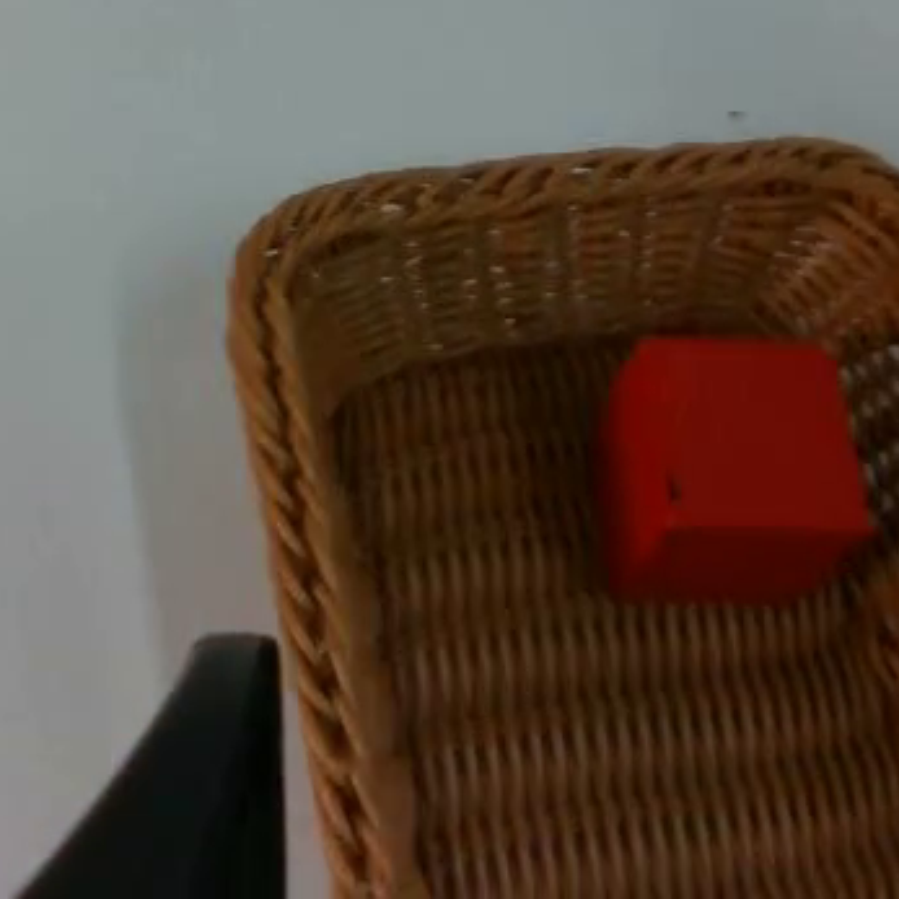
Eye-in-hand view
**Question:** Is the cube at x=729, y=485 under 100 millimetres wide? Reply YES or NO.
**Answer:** YES

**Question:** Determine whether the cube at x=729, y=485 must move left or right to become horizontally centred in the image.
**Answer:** left

